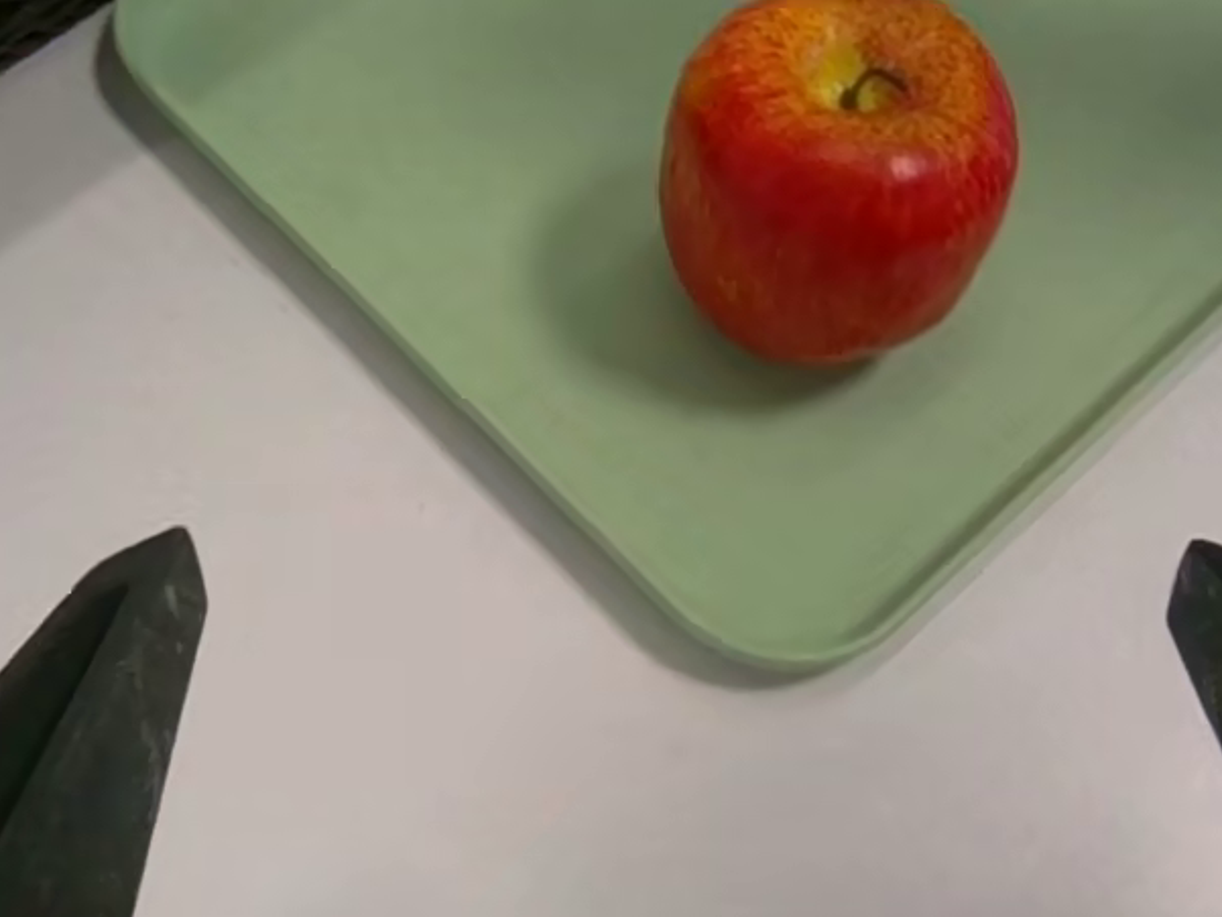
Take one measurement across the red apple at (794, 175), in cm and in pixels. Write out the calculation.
Physical span ~ 7.5 cm
Edge pixels: (661, 175), (1015, 175)
Span in pixels = 1015 - 661 = 354 px
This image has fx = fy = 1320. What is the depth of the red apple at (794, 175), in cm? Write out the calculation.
Depth = focal length * physical span / span in pixels = 1320 * 7.5 / 354 = 28.0 cm
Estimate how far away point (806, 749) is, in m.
0.289
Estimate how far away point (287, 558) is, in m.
0.302
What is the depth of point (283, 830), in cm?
27.8
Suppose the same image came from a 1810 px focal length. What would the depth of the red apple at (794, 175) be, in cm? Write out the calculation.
Depth = focal length * physical span / span in pixels = 1810 * 7.5 / 354 = 38.3 cm
